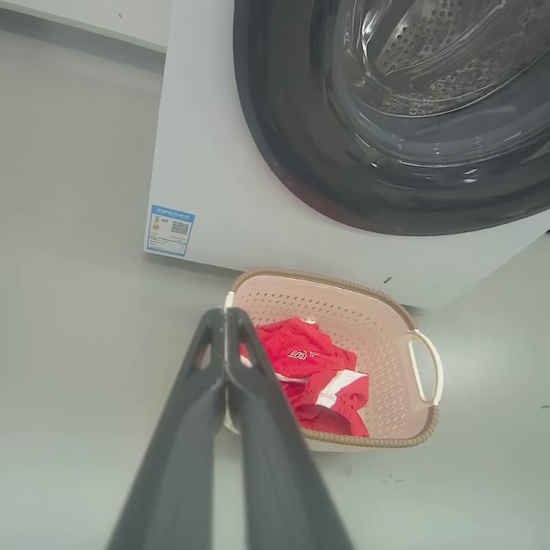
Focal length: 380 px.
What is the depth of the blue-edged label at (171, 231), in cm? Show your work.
Real span: about 6.8 cm
Edges: (149, 227), (189, 235)
Span in pixels = sqrt((189 - 149)^2 + (235 - 227)^2) = 41 px
Depth = focal length * real span / span in pixels = 380 * 6.8 / 41 = 63.0 cm
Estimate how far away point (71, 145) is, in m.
0.821
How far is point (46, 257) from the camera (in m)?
0.644
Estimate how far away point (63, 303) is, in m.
0.605
